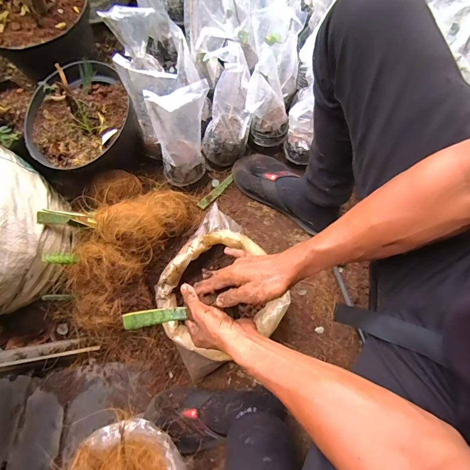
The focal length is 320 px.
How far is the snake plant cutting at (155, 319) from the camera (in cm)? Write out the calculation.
Endpoints: (122, 322), (187, 310)
True size: about 10.4 cm
Apparent size = sqrt((187 - 122)^2 + (322 - 310)^2) = 66 px
Distance = focal length * true size / apparent size = 320 * 10.4 / 66 = 50.4 cm
